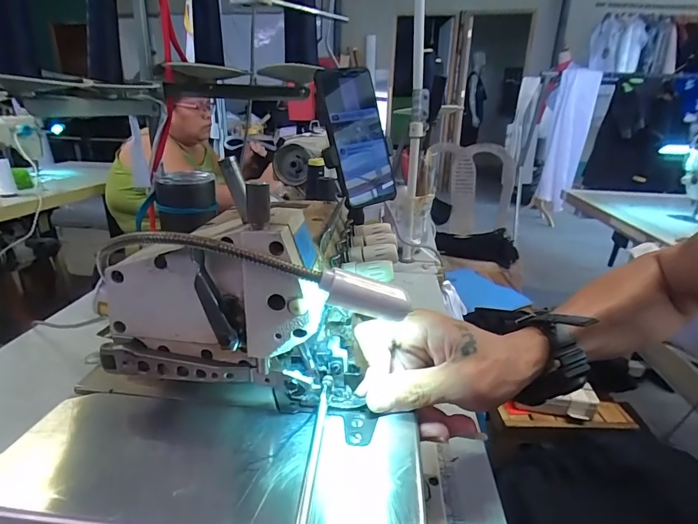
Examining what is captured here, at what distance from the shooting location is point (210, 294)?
0.717ft

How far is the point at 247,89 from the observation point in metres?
0.602

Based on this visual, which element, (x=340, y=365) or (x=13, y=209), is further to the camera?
(x=13, y=209)

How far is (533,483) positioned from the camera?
0.678 meters

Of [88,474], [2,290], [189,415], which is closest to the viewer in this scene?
[88,474]

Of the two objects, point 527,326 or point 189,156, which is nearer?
point 527,326

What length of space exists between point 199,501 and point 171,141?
1315 mm

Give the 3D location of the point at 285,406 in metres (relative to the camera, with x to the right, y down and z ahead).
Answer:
(-0.040, 0.091, 0.255)

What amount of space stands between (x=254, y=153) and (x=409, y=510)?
4.883 ft

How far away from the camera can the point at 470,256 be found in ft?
5.839

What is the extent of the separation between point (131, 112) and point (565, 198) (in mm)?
1617

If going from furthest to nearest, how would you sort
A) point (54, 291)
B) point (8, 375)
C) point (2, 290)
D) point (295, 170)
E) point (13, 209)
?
point (54, 291), point (2, 290), point (13, 209), point (295, 170), point (8, 375)

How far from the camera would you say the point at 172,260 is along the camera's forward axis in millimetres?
224

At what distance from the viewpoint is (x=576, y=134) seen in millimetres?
2399

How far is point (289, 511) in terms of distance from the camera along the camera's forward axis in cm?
19.1

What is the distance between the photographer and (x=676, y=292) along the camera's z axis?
1.178 ft

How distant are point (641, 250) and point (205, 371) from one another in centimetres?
114.3

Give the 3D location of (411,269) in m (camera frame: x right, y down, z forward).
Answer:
(0.117, 0.014, 0.755)

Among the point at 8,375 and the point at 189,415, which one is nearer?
the point at 189,415

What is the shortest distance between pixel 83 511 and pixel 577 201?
1776mm

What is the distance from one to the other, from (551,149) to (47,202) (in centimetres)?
245.2

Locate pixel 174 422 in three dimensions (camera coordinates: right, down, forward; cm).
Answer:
(-10.5, 9.7, 24.3)

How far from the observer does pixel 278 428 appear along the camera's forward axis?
238mm
